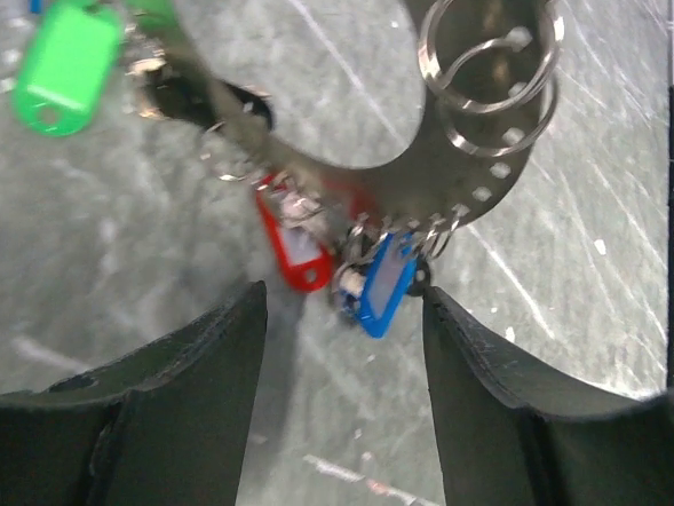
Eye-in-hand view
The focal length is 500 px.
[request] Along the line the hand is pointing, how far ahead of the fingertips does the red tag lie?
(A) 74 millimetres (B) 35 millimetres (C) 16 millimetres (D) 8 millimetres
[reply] B
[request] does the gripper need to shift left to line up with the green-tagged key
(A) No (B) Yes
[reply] B
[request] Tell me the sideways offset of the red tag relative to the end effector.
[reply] 18 millimetres to the left
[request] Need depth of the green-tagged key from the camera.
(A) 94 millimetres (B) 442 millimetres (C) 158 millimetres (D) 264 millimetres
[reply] C
